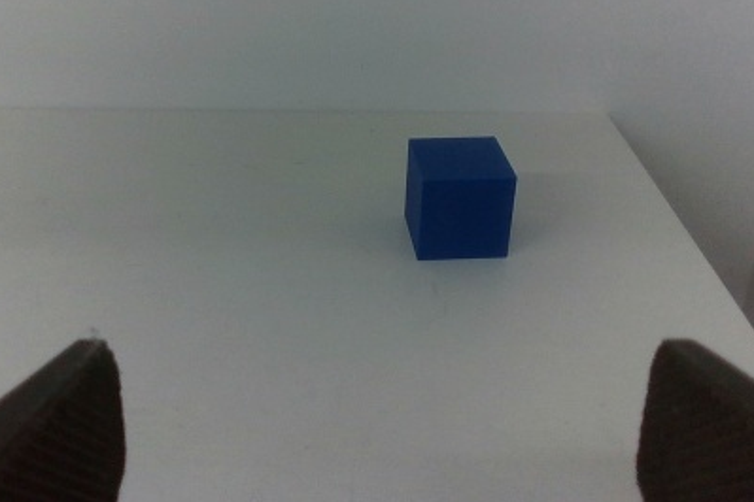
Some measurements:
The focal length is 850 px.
| required jaw opening for the blue cube | 0.06 m. |
